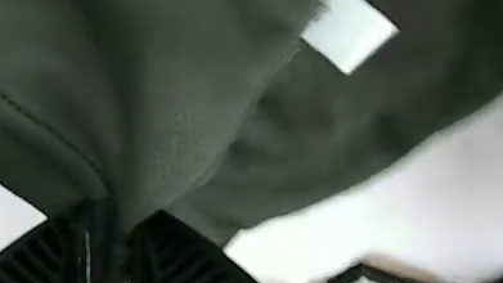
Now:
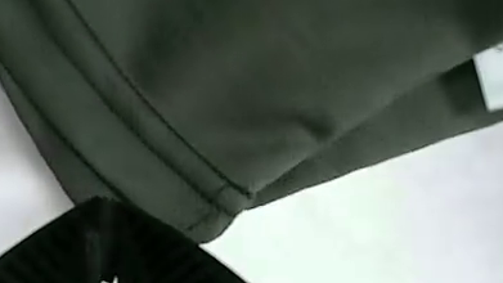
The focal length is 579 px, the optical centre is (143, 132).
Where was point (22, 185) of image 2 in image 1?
out of view
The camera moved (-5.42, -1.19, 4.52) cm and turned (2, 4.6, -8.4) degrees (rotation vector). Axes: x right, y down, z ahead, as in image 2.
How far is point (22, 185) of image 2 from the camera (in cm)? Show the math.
Match in image 1: out of view, so can't triangulate
Estimated depth: about 15.0 cm
